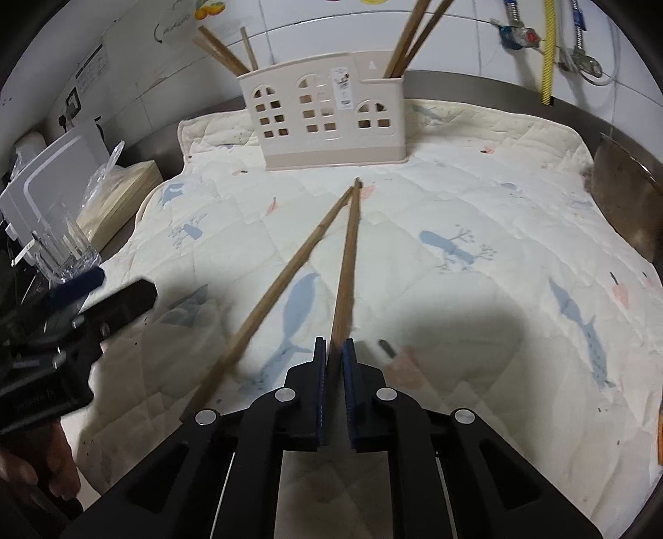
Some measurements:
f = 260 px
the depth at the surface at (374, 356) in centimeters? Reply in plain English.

The surface at (374, 356) sits 12.9 centimeters from the camera.

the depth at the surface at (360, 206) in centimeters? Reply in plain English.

The surface at (360, 206) sits 22.3 centimeters from the camera.

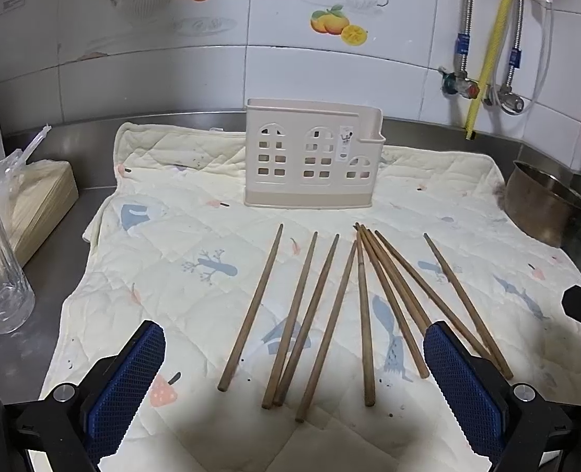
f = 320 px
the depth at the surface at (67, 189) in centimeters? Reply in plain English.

The surface at (67, 189) sits 41.7 centimeters from the camera.

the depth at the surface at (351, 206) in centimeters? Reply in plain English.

The surface at (351, 206) sits 46.9 centimeters from the camera.

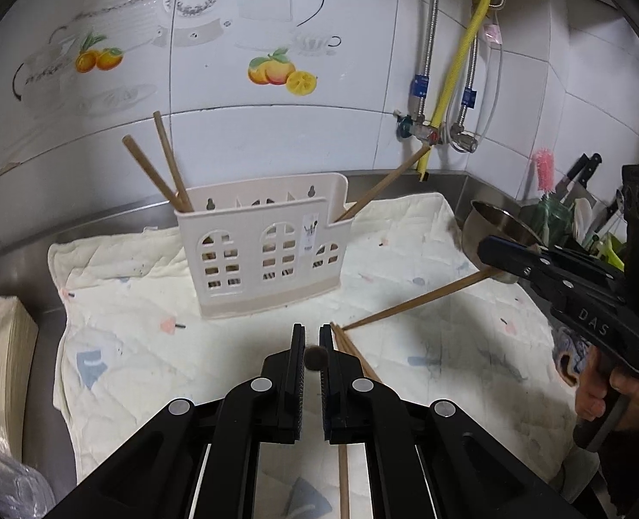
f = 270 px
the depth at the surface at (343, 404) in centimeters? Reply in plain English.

The surface at (343, 404) sits 7.2 centimeters from the camera.

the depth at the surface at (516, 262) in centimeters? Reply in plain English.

The surface at (516, 262) sits 13.1 centimeters from the camera.

